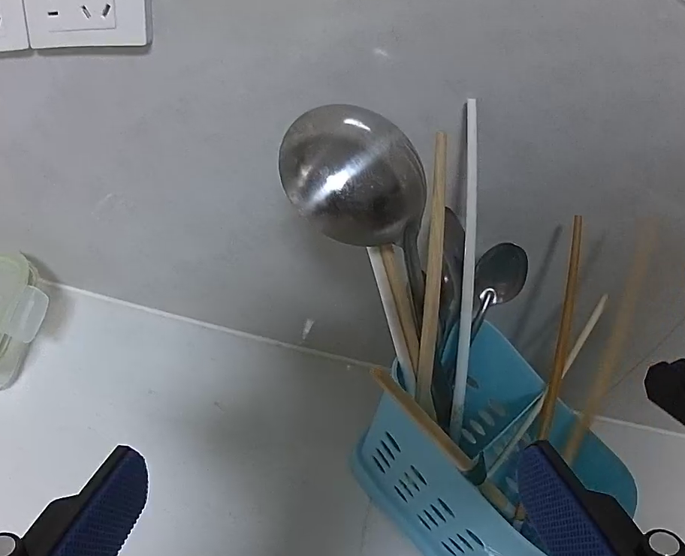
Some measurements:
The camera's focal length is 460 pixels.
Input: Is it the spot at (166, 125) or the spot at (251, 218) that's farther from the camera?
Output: spot at (251, 218)
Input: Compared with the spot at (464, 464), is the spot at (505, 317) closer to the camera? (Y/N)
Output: N.
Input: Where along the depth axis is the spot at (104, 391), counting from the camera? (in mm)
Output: 332
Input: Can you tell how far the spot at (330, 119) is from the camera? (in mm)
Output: 180
